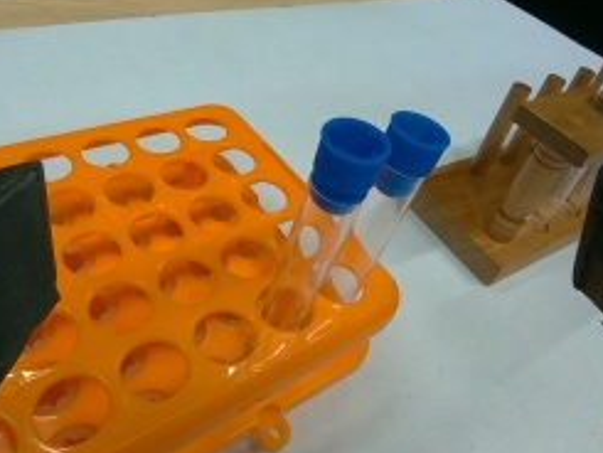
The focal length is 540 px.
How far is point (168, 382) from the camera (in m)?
0.146
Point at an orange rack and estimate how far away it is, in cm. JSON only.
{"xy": [156, 372], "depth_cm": 14.8}
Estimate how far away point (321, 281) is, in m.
0.151
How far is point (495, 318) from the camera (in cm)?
24.4
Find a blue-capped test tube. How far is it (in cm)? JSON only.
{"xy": [353, 153], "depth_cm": 12.5}
